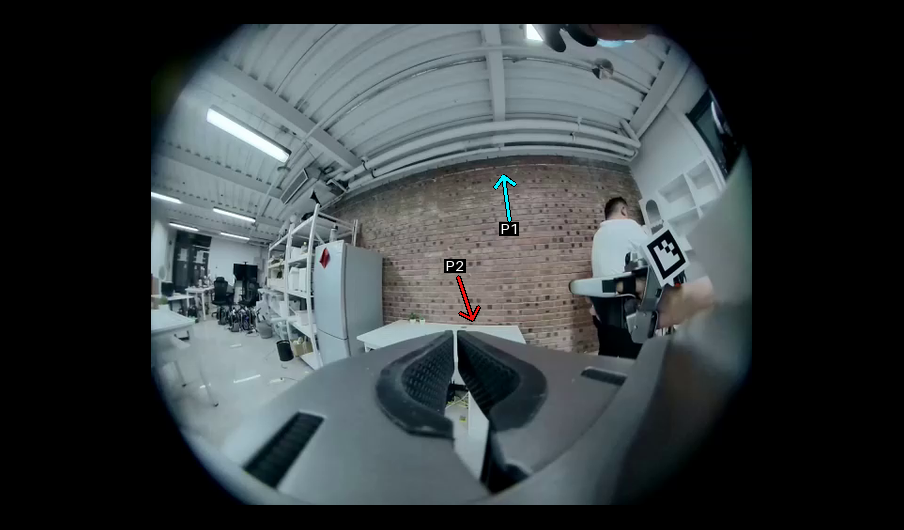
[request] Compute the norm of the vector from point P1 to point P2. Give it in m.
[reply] 1.51 meters.
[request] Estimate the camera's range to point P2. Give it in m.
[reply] 1.28 meters.
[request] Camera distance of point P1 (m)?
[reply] 1.33 meters.
